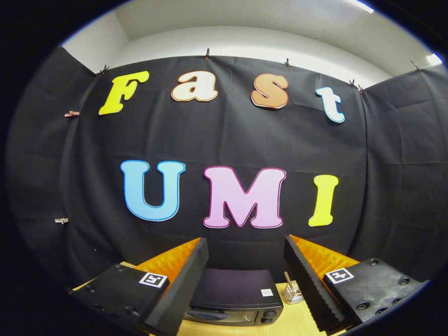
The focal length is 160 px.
pixel <278, 161> camera distance: 0.68 m.
depth of pixel <268, 203>: 0.65 m.
pixel <244, 256> camera depth: 0.61 m.
range to pixel <136, 136>: 0.68 m.
distance camera to pixel <105, 173>: 0.66 m.
